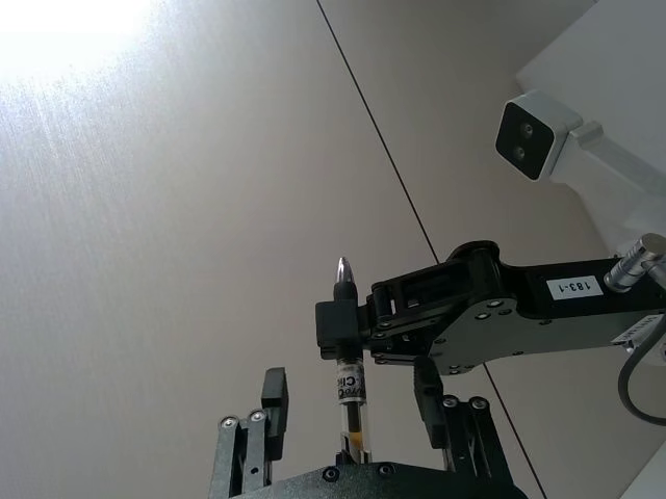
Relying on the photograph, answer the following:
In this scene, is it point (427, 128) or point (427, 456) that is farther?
point (427, 128)

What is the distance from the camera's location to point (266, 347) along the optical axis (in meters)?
0.421

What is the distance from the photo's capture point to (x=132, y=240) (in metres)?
0.400

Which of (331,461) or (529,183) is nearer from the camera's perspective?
(331,461)

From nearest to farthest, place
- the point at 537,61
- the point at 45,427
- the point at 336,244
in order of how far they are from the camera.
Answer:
the point at 45,427 → the point at 336,244 → the point at 537,61

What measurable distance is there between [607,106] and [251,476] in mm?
832

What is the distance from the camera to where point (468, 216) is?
63.1cm

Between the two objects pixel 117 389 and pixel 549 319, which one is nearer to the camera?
pixel 549 319

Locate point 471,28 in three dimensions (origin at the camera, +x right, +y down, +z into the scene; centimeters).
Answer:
(28.0, -43.9, 83.0)

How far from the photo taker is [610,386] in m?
0.645

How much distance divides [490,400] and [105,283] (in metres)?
0.470

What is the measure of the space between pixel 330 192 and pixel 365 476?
0.422 metres

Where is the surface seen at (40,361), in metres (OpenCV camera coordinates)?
(-0.242, 0.097, 0.334)

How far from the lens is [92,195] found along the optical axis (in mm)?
397

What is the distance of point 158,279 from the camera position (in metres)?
0.398

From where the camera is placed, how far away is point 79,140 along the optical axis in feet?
1.344

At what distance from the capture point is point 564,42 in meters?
0.739

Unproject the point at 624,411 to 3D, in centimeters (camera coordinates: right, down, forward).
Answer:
(45.7, 26.5, 64.0)

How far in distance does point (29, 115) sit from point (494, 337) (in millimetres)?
458

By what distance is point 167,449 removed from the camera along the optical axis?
0.349 metres

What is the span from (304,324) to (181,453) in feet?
0.547

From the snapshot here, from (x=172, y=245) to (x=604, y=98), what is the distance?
0.752 meters

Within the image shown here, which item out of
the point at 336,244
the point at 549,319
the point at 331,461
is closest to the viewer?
the point at 549,319
